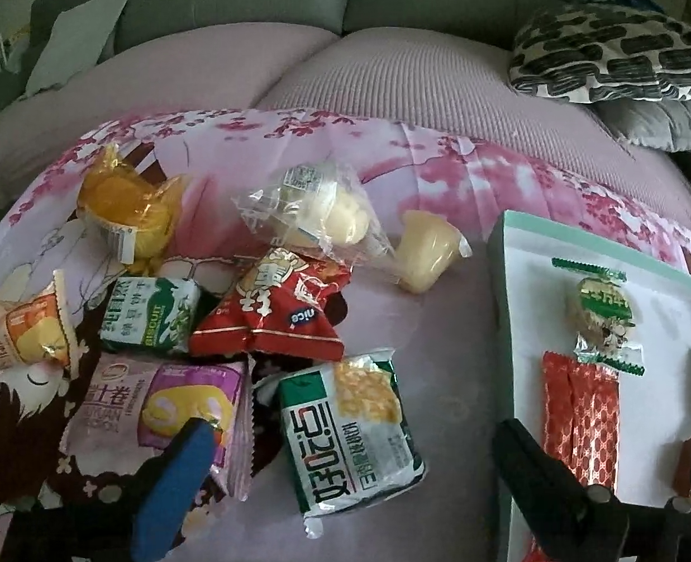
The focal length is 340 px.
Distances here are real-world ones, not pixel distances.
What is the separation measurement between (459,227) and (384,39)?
21.78 inches

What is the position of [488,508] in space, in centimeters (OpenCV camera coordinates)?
(7.0, 10.8, 12.9)

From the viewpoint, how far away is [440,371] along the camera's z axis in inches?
6.80

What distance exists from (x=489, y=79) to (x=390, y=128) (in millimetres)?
243

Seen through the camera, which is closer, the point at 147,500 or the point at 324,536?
the point at 147,500

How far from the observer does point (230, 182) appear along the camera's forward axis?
10.04 inches

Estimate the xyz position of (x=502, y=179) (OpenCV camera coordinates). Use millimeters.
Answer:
(137, -93, 272)

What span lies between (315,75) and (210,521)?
503 mm

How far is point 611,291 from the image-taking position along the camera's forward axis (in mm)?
178

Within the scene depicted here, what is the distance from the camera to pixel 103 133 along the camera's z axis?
32.8 cm

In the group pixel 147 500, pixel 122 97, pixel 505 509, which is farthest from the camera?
pixel 122 97

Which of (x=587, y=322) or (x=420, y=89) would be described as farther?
(x=420, y=89)

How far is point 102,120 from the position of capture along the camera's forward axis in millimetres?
423

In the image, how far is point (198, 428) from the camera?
91mm

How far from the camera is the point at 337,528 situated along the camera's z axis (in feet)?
0.41

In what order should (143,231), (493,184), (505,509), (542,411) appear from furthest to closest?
1. (493,184)
2. (143,231)
3. (542,411)
4. (505,509)

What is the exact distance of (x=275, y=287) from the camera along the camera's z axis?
150mm

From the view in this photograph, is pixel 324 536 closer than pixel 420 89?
Yes

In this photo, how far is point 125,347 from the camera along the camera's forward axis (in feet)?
0.52

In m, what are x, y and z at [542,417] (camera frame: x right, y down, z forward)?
(0.107, 0.070, 0.152)

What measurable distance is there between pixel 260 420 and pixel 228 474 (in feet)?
0.12

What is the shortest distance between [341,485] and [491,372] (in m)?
0.10
